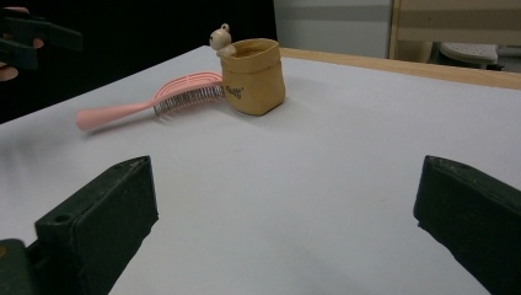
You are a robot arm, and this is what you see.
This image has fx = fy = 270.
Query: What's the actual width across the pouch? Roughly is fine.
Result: about 74 millimeters
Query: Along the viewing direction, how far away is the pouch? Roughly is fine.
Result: about 311 millimeters
